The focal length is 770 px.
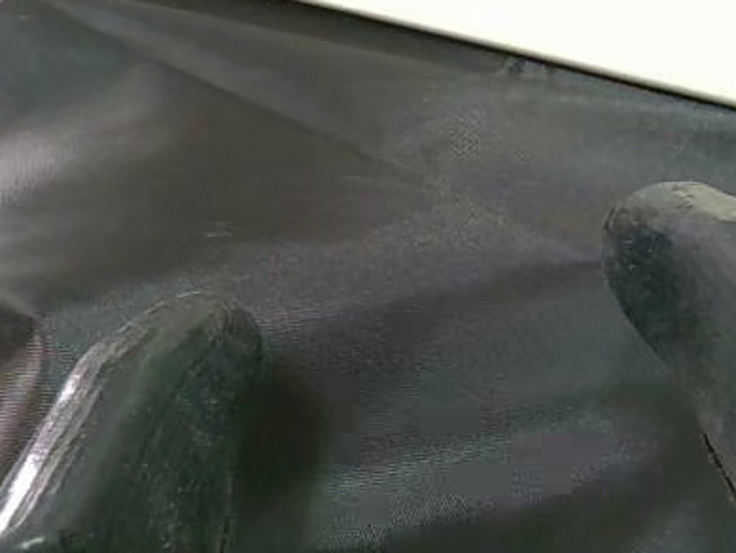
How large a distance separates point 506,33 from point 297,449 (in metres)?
0.089

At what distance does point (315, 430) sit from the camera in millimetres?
116

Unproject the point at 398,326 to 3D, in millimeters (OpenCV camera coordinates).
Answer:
(5, 8, 122)

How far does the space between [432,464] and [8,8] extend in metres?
0.150

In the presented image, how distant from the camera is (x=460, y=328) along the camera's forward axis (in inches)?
4.79

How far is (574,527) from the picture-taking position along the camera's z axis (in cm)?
11.0

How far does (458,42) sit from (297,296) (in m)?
0.069

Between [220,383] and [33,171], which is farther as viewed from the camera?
[33,171]

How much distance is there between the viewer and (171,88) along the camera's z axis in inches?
6.18

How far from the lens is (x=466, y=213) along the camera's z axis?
13.2 centimetres

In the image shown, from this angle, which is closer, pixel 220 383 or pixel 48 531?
pixel 48 531

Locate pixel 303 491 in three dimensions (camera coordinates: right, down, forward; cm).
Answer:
(-0.9, 3.1, 11.3)

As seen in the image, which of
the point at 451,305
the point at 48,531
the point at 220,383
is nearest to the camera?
the point at 48,531

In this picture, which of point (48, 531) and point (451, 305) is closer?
point (48, 531)

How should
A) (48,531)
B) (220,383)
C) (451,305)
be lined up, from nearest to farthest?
(48,531), (220,383), (451,305)

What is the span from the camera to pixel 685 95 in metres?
0.143

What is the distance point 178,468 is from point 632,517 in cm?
6.6

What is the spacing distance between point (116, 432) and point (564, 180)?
90 millimetres

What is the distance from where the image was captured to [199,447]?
8.0 centimetres

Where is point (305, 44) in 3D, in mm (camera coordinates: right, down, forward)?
(-13, -49, 158)

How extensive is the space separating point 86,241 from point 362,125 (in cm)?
5.5

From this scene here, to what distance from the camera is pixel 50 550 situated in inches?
2.36

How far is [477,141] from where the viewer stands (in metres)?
0.140
